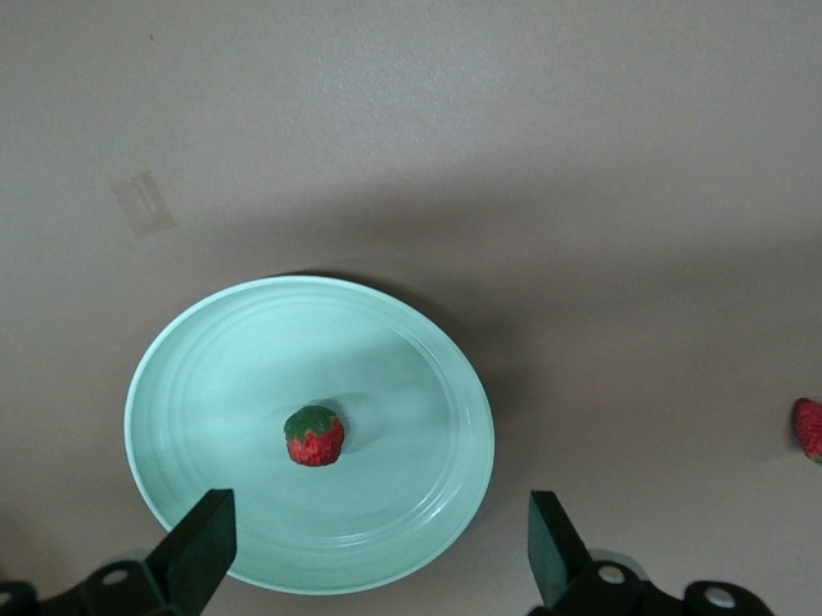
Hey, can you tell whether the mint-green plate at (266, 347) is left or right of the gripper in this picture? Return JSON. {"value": "left"}
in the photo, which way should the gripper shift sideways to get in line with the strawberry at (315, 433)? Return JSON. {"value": "left"}
